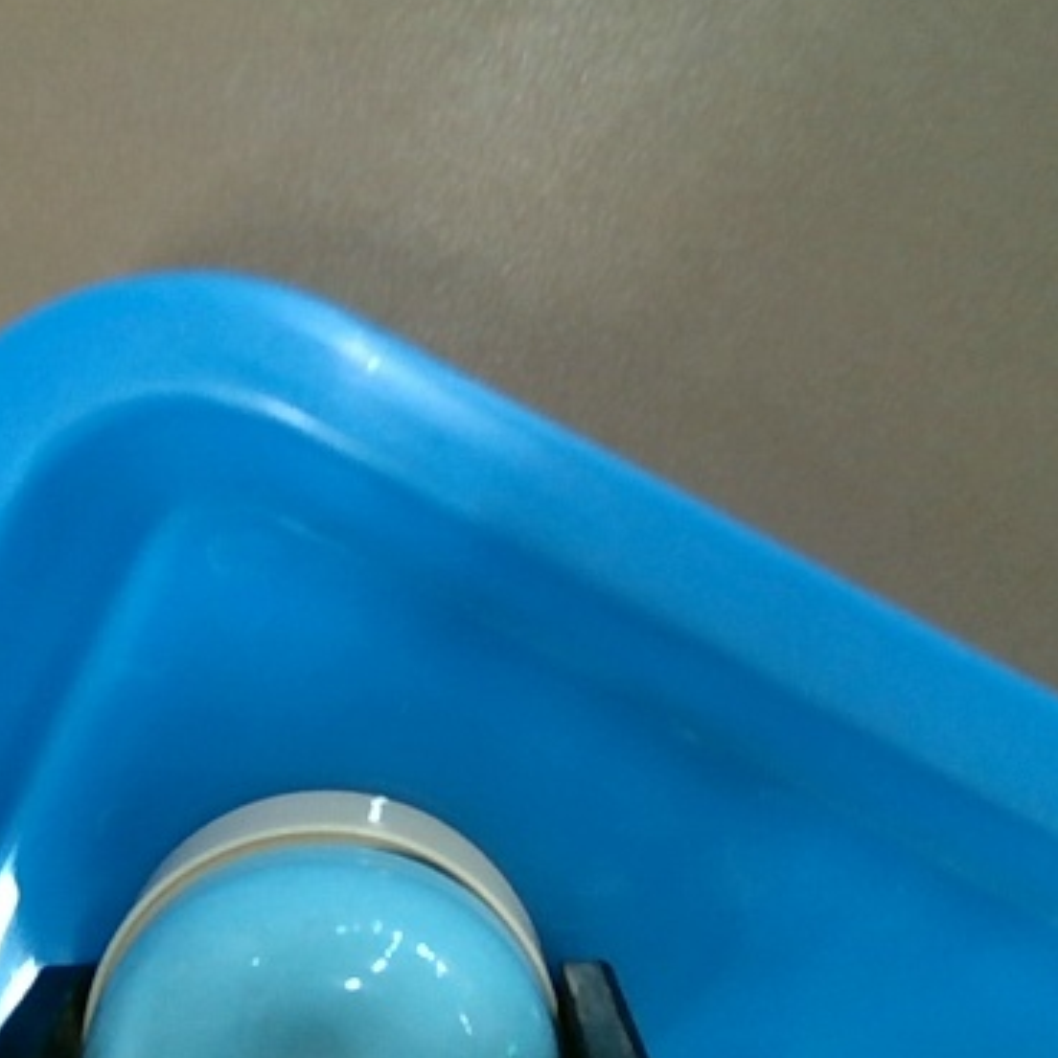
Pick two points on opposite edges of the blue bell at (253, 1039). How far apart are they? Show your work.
Actual span ≈ 5.5 cm
Opposite edges: (81, 1039), (556, 1039)
Span in the image = 556 − 81 = 475 px
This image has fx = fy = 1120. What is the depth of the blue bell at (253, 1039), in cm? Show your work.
Distance = focal length × actual span ÷ span in the image = 1120 × 5.5 ÷ 475 = 13.0 cm
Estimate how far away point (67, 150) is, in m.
0.150
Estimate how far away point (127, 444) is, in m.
0.128
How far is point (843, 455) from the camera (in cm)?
15.2
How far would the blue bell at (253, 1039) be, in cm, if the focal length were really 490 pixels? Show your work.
Distance = focal length × actual span ÷ span in the image = 490 × 5.5 ÷ 475 = 5.7 cm
